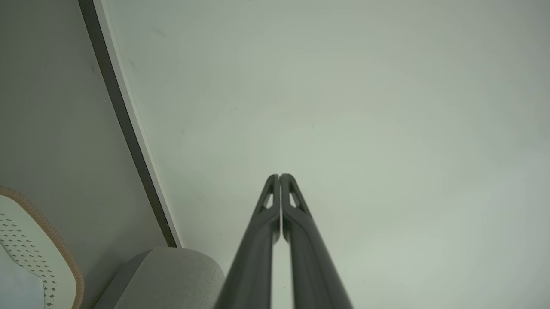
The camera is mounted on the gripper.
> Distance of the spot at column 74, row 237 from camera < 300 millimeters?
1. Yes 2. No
2
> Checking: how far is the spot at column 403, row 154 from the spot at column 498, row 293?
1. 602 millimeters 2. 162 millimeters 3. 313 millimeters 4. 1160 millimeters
4
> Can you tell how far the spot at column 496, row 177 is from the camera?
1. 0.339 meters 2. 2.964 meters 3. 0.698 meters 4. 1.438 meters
3
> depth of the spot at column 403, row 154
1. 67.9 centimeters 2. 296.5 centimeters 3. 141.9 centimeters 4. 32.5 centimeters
1
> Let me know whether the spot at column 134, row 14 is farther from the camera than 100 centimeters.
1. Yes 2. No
2
